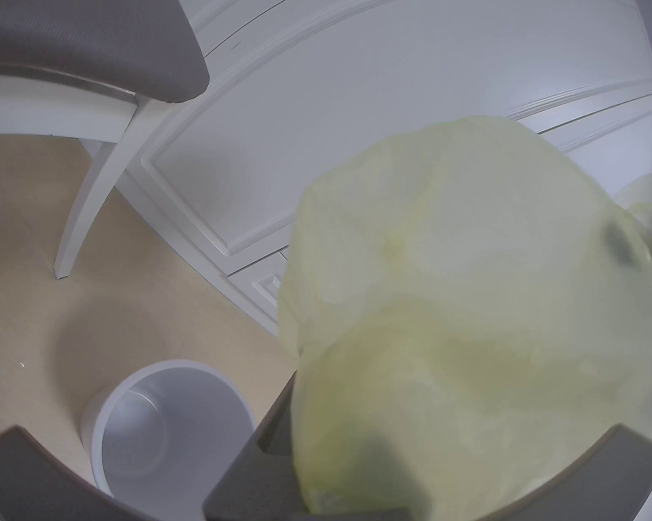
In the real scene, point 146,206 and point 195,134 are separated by 23.7 cm, point to point.
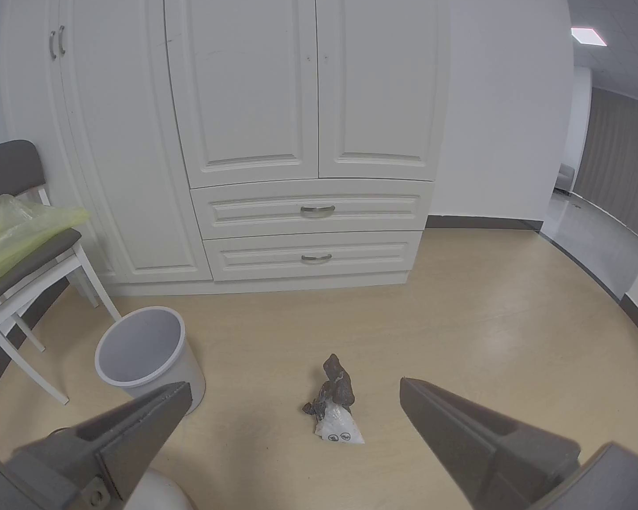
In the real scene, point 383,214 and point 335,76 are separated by 44.2 cm, point to point.
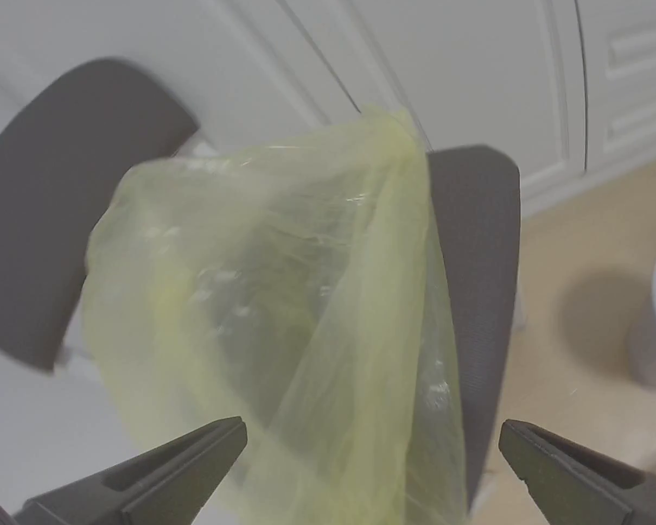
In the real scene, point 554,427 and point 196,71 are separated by 83.0 cm, point to point.
